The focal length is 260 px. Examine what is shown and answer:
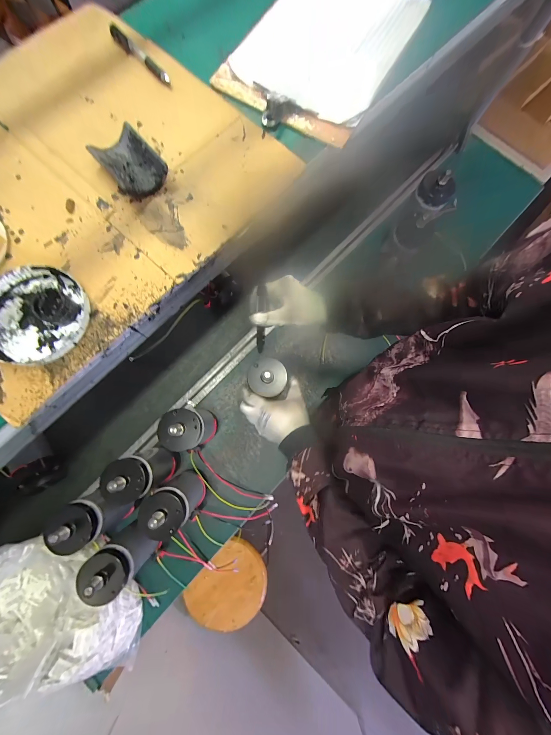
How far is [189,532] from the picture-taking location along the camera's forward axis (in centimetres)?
62.4

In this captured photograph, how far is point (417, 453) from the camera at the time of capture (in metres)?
0.240

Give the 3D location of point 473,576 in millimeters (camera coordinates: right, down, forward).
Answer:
(139, 147, 182)

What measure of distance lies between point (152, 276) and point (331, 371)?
53.3 centimetres

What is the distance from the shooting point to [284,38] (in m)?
0.487

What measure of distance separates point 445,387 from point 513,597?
148mm

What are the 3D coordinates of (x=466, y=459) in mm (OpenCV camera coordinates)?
(153, 74, 206)

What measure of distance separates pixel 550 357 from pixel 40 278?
521mm

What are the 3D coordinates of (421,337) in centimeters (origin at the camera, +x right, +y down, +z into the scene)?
(17.5, -3.6, 31.1)

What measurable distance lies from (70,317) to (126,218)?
0.154 meters

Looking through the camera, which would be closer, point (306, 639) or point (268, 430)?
point (268, 430)

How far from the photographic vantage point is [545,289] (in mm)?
190

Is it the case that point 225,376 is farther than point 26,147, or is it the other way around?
point 225,376

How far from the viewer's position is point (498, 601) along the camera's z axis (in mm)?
163

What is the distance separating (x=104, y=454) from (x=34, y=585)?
279mm

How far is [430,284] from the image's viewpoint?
1.295 feet

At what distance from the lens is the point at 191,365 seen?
73.2 cm

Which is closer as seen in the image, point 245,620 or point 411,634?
point 411,634

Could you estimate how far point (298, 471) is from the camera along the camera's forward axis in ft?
1.287

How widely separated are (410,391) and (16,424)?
0.438 m

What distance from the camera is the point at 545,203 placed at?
1.516 meters

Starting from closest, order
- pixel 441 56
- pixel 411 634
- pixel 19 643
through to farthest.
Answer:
pixel 411 634 < pixel 441 56 < pixel 19 643

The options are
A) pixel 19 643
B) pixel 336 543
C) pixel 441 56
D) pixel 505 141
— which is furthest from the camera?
pixel 505 141
